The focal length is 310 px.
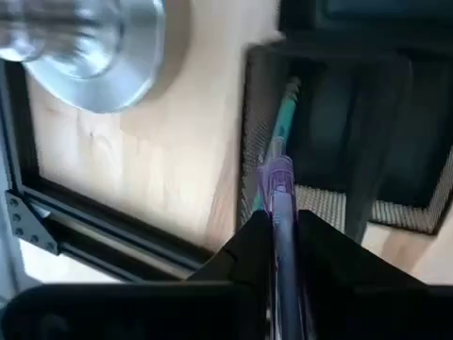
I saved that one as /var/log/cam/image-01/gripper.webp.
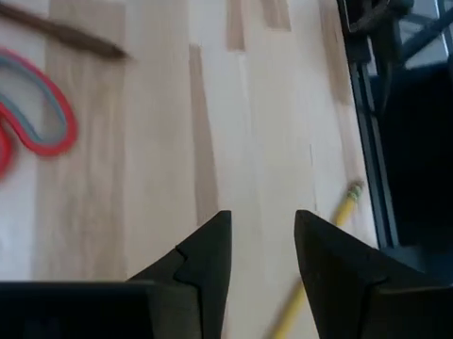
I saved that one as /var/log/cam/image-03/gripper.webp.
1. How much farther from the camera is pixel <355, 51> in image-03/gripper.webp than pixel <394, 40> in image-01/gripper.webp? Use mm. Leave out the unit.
109
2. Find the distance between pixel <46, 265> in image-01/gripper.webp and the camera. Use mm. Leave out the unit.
402
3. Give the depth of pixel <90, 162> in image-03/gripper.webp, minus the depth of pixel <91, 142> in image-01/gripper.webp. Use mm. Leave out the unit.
-103
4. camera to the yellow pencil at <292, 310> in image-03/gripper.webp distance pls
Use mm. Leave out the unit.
198
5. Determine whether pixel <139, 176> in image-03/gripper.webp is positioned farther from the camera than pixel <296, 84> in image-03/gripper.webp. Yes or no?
No.
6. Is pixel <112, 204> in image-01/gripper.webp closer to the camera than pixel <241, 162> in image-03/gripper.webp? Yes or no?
No.
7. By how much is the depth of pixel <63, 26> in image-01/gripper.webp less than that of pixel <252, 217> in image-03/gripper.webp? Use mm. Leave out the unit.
34
